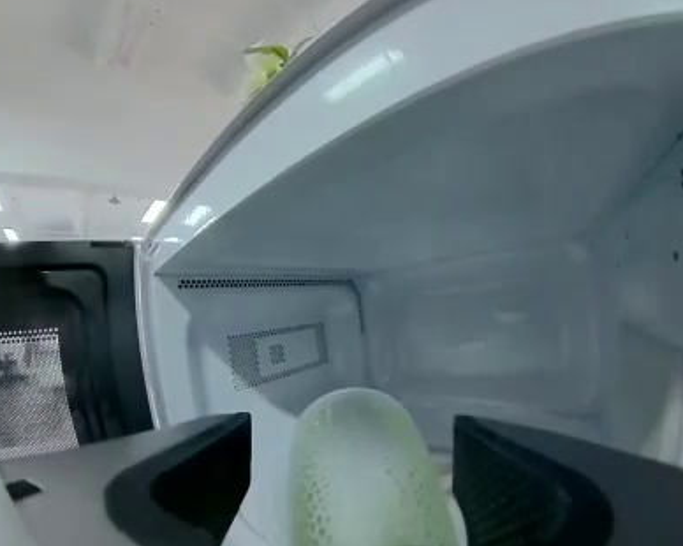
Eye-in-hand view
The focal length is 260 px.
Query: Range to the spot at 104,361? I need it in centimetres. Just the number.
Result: 14.7
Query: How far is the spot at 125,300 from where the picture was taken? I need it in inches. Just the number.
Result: 6.5
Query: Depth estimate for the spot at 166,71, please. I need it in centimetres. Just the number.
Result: 220.9
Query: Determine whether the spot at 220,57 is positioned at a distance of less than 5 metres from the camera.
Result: Yes.
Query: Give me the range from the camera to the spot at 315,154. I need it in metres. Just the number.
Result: 0.069
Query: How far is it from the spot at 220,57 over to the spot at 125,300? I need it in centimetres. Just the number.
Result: 335.0
